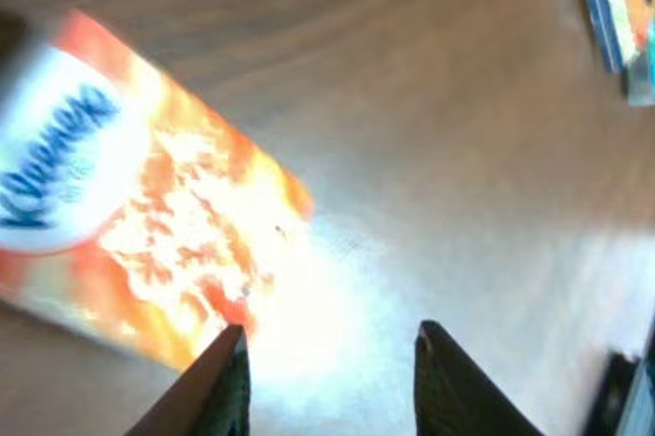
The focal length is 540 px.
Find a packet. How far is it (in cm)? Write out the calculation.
Pixel: (89, 198)
Endpoints: (33, 312), (195, 96)
Span in the image = sqrt((195 - 33)**2 + (312 - 96)**2) = 270 px
Real span ~ 5.3 cm
Distance from the camera = focal length * real span / span in the image = 540 * 5.3 / 270 = 10.6 cm
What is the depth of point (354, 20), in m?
0.20
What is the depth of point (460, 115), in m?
0.26
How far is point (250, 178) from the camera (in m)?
0.13
